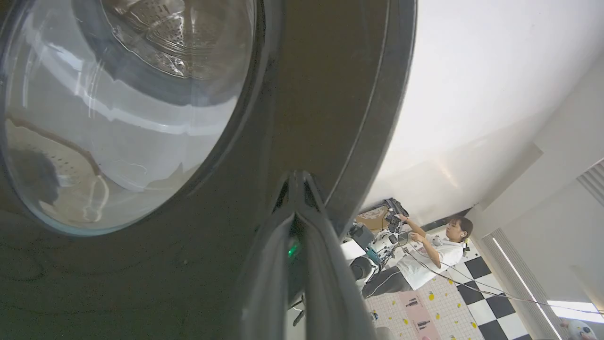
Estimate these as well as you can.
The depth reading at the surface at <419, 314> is 2.7 m.
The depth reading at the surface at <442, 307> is 2.7 m.
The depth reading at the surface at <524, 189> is 2.5 m.
